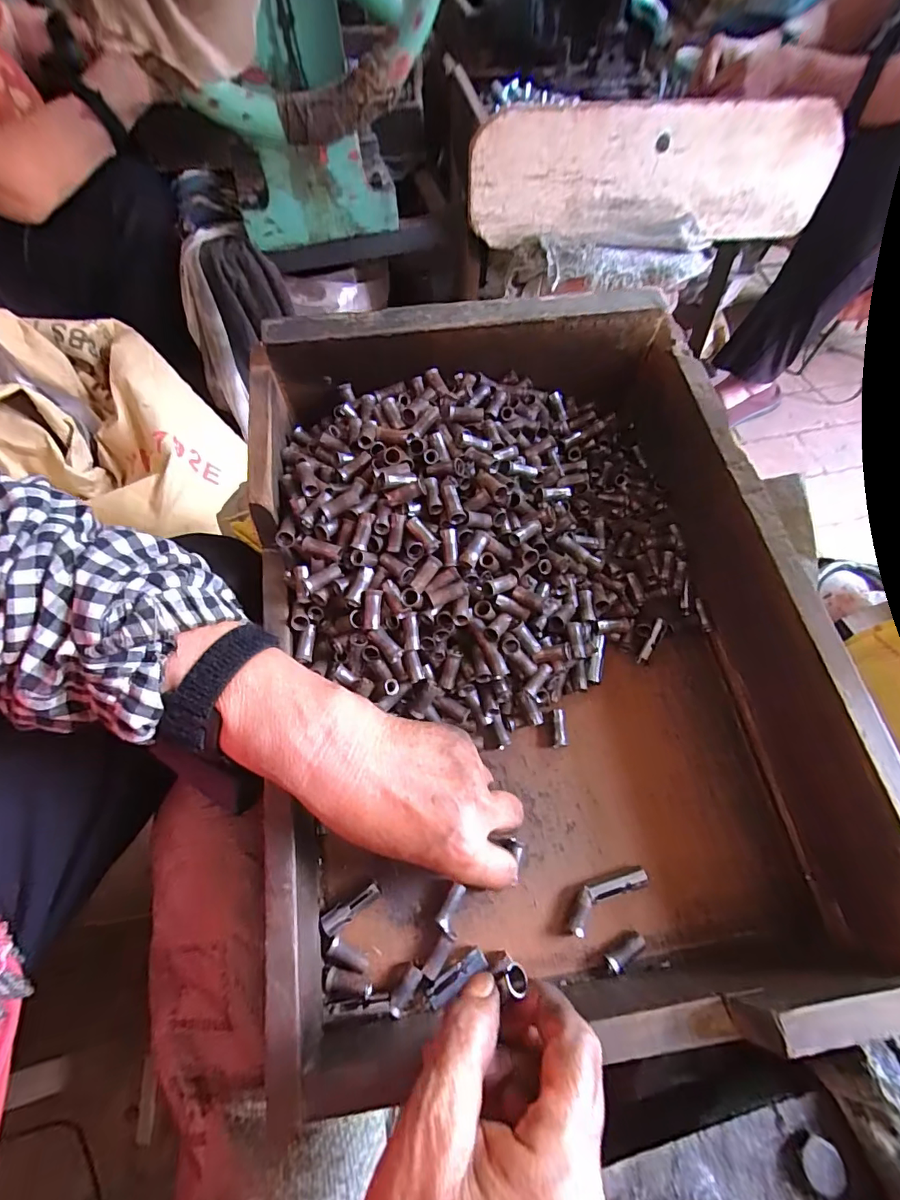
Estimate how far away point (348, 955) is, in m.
0.28
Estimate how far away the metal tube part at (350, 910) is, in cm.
29.3
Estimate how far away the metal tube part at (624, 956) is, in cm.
28.5
